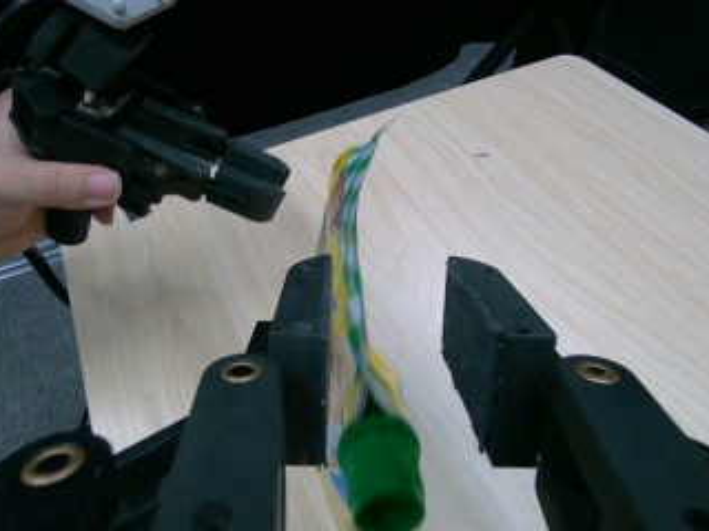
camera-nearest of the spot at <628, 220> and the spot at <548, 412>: the spot at <548, 412>
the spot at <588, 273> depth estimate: 37.1 cm
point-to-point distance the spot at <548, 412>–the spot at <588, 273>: 33.2 cm
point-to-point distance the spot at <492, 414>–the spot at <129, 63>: 22.3 cm
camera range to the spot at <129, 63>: 21.9 cm
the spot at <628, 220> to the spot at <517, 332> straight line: 39.2 cm
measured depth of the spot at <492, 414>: 7.8 cm
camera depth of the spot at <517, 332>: 7.4 cm
